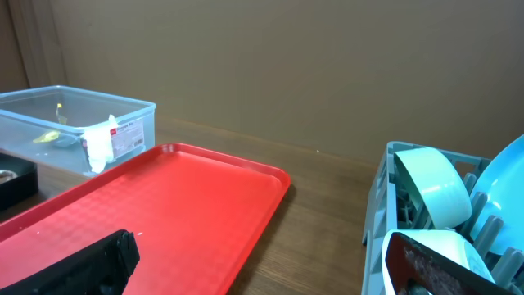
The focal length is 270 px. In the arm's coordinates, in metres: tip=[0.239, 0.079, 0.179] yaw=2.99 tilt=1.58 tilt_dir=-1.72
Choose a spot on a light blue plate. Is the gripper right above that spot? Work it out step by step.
Light blue plate: at (501, 179)
Spot straight below the gripper: below the image
Error right in the image ≈ 0.337 m
Error up in the image ≈ 0.240 m
Image right, in the arm's axes = (cos(yaw), sin(yaw)) = (cos(2.99), sin(2.99)) = (-0.989, 0.151)
Image up, in the arm's axes = (-sin(yaw), cos(yaw)) = (-0.151, -0.989)
Move = error right · image right + error up · image up = 0.337 · (-0.989, 0.151) + 0.240 · (-0.151, -0.989) = (-0.370, -0.186) m
Goal = tip + move = (0.239, 0.079) + (-0.370, -0.186) = (-0.131, -0.107) m
Length of the move = √((-0.370)² + (-0.186)²) = 0.414 m
Lined up (within 0.02 m)? 0.414 ≥ 0.02, so no
